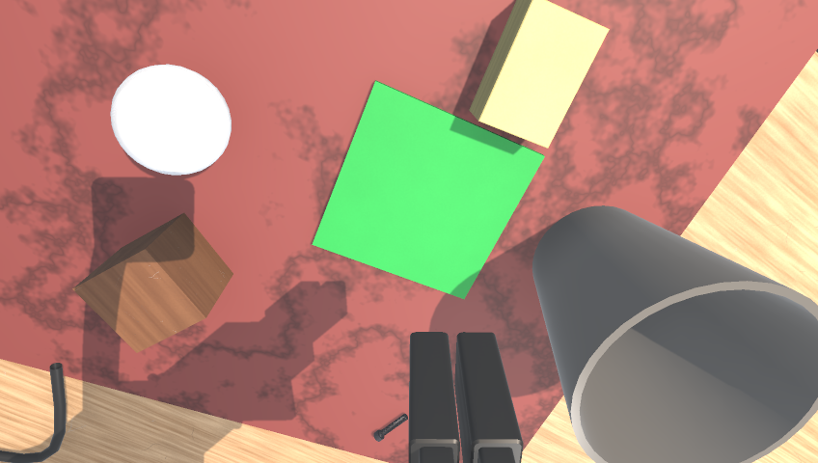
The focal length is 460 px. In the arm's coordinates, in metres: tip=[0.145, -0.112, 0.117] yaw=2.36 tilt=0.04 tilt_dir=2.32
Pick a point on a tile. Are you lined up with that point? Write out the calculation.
Tile: at (423, 192)
Where the gripper would land: (424, 210)
Gap right in the picture ≈ -0.001 m
Gap up in the picture ≈ 0.009 m
Picture right, in the arm's axes = (cos(yaw), sin(yaw)) = (cos(2.36), sin(2.36)) = (-0.710, 0.704)
Picture up, in the arm's axes = (-sin(yaw), cos(yaw)) = (-0.704, -0.710)
Move = gap right × picture right + gap up × picture up = -0.001 × (-0.710, 0.704) + 0.009 × (-0.704, -0.710) = (-0.006, -0.007) m
Goal = tip + move = (0.145, -0.112) + (-0.006, -0.007) = (0.139, -0.119) m
Length of the move = √((-0.006)² + (-0.007)²) = 0.009 m
Lined up (within 0.02 m)? 0.009 < 0.02, so yes
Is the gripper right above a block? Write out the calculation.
Block: at (536, 69)
Where the gripper would land: (424, 210)
Gap right in the picture ≈ 0.041 m
Gap up in the picture ≈ 0.066 m
Picture right, in the arm's axes = (cos(yaw), sin(yaw)) = (cos(2.36), sin(2.36)) = (-0.710, 0.704)
Picture up, in the arm's axes = (-sin(yaw), cos(yaw)) = (-0.704, -0.710)
Move = gap right × picture right + gap up × picture up = 0.041 × (-0.710, 0.704) + 0.066 × (-0.704, -0.710) = (-0.076, -0.018) m
Goal = tip + move = (0.145, -0.112) + (-0.076, -0.018) = (0.069, -0.130) m
Length of the move = √((-0.076)² + (-0.018)²) = 0.078 m
Lined up (within 0.02 m)? 0.078 ≥ 0.02, so no
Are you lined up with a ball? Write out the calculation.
Ball: at (171, 120)
Where the gripper would land: (424, 210)
Gap right in the picture ≈ -0.094 m
Gap up in the picture ≈ 0.052 m
Picture right, in the arm's axes = (cos(yaw), sin(yaw)) = (cos(2.36), sin(2.36)) = (-0.710, 0.704)
Picture up, in the arm's axes = (-sin(yaw), cos(yaw)) = (-0.704, -0.710)
Move = gap right × picture right + gap up × picture up = -0.094 × (-0.710, 0.704) + 0.052 × (-0.704, -0.710) = (0.030, -0.103) m
Goal = tip + move = (0.145, -0.112) + (0.030, -0.103) = (0.175, -0.215) m
Length of the move = √(0.030² + (-0.103)²) = 0.107 m
Lined up (within 0.02 m)? 0.107 ≥ 0.02, so no
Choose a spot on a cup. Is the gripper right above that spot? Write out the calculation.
Cup: at (679, 356)
Where the gripper would land: (424, 210)
Gap right in the picture ≈ 0.112 m
Gap up in the picture ≈ -0.056 m
Picture right, in the arm's axes = (cos(yaw), sin(yaw)) = (cos(2.36), sin(2.36)) = (-0.710, 0.704)
Picture up, in the arm's axes = (-sin(yaw), cos(yaw)) = (-0.704, -0.710)
Move = gap right × picture right + gap up × picture up = 0.112 × (-0.710, 0.704) + (-0.056) × (-0.704, -0.710) = (-0.040, 0.119) m
Goal = tip + move = (0.145, -0.112) + (-0.040, 0.119) = (0.105, 0.007) m
Length of the move = √((-0.040)² + 0.119²) = 0.126 m
Lined up (within 0.02 m)? 0.126 ≥ 0.02, so no
